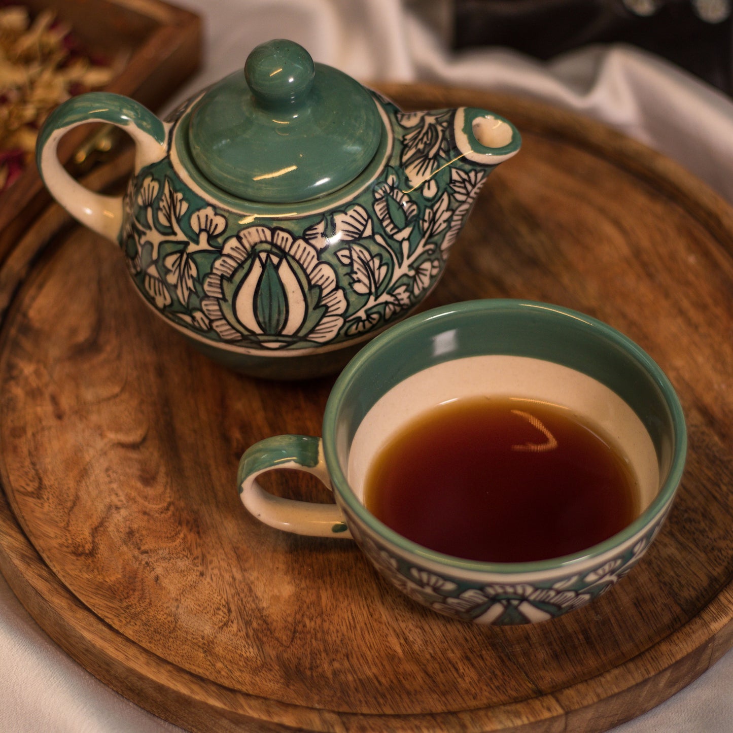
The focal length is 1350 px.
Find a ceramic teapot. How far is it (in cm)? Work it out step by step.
Position in the image: (282, 208)
Edge pixels: (66, 208), (473, 201)
Size in the image = sqrt((473 - 66)^2 + (208 - 201)^2) = 407 px
Physical size ≈ 12.7 cm
Depth = focal length * physical size / size in the image = 1350 * 12.7 / 407 = 42.1 cm
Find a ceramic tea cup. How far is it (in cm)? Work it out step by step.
Position in the image: (484, 370)
Edge pixels: (238, 479), (682, 417)
Size in the image = sqrt((682 - 238)^2 + (479 - 417)^2) = 448 px
Physical size ≈ 13.4 cm
Depth = focal length * physical size / size in the image = 1350 * 13.4 / 448 = 40.4 cm
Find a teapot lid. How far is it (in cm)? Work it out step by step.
Position in the image: (283, 128)
Edge pixels: (188, 136), (380, 118)
Size in the image = sqrt((380 - 188)^2 + (136 - 118)^2) = 193 px
Physical size ≈ 5.9 cm
Depth = focal length * physical size / size in the image = 1350 * 5.9 / 193 = 41.3 cm
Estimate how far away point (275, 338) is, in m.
0.425
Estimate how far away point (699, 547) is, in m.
0.415
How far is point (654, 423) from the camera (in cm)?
39.9
